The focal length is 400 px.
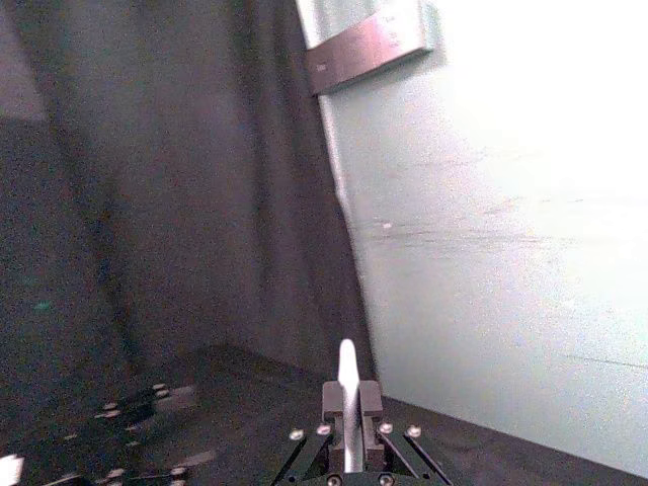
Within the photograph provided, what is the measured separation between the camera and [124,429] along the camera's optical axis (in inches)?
12.59

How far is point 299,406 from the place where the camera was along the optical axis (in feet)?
1.752

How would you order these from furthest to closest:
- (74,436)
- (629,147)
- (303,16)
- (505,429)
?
(303,16)
(505,429)
(629,147)
(74,436)

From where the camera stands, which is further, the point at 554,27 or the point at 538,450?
the point at 554,27

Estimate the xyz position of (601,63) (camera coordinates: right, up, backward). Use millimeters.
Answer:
(371, 241, -526)

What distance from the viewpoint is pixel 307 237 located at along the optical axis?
0.876 metres

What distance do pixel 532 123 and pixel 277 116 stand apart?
48.1 centimetres

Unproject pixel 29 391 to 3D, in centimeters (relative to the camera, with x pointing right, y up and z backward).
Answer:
(-47.7, -24.0, -64.2)

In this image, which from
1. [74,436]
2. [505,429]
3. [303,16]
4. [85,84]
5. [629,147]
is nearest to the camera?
[74,436]

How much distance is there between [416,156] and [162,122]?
1.576 feet

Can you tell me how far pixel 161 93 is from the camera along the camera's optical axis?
0.737m

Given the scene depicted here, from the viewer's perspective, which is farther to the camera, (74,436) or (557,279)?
(557,279)

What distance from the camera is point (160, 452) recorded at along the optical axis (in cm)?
50.1

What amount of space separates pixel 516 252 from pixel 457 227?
0.110 metres

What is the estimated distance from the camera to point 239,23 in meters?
0.790

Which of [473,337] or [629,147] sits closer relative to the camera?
[629,147]

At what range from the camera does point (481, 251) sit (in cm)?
70.3

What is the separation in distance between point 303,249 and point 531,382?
19.82 inches

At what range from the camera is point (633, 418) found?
23.56 inches

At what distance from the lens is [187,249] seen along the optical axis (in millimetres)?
792

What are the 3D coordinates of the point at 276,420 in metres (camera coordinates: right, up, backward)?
(-0.060, -0.229, -0.513)

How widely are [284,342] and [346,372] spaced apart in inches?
29.84

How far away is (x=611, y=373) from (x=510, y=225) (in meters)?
0.268
